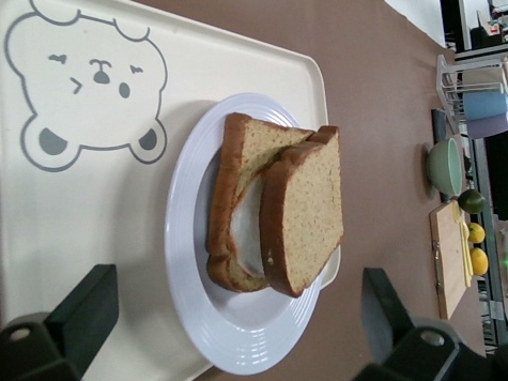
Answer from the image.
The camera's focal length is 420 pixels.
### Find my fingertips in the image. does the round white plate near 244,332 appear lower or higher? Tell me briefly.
In the image, the round white plate near 244,332 appears lower than the fingertips.

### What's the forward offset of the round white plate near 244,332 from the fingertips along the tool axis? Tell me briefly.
Close to 15.0 cm.

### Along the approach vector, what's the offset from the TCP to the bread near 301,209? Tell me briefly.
Something like 14.9 cm.

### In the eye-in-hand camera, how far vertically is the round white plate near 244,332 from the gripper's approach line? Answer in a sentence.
Offset is 10.7 cm down.

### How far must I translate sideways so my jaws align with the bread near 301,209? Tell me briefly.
Roughly 3.5 cm right.

